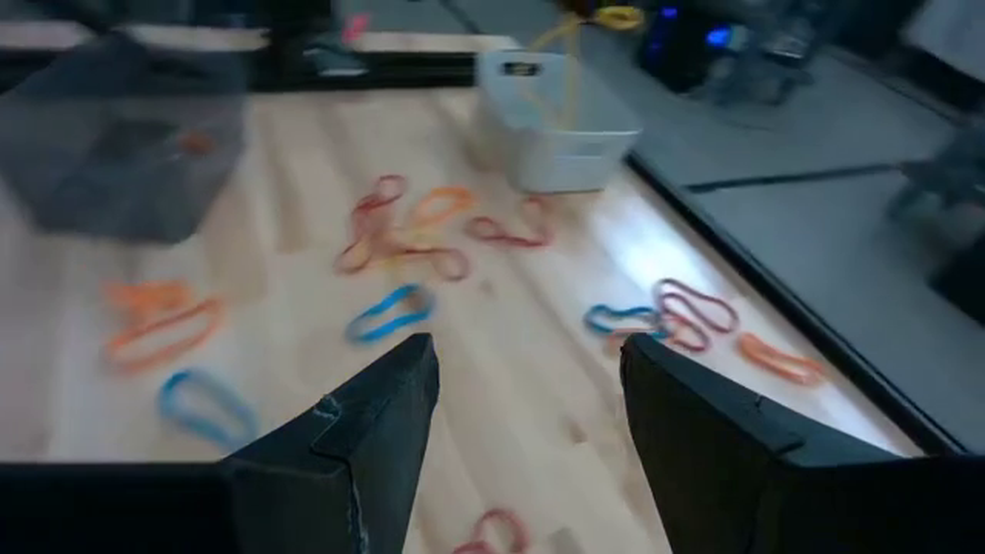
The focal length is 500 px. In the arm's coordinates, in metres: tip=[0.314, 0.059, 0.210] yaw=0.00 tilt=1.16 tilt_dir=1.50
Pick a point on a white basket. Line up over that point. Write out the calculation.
White basket: at (556, 160)
Spot straight below the gripper: below the picture
Offset right in the picture ≈ 0.091 m
Offset up in the picture ≈ 0.397 m
Picture right, in the arm's axes = (cos(yaw), sin(yaw)) = (cos(0.00), sin(0.00)) = (1.000, 0.000)
Picture up, in the arm's axes = (-sin(yaw), cos(yaw)) = (0.000, 1.000)
Move = offset right * picture right + offset up * picture up = 0.091 * (1.000, 0.000) + 0.397 * (0.000, 1.000) = (0.091, 0.397) m
Goal = tip + move = (0.314, 0.059) + (0.091, 0.397) = (0.405, 0.456) m
Distance to move = sqrt(0.091^2 + 0.397^2) = 0.407 m
Already lined up (within 0.02 m)? 0.407 >= 0.02, so no
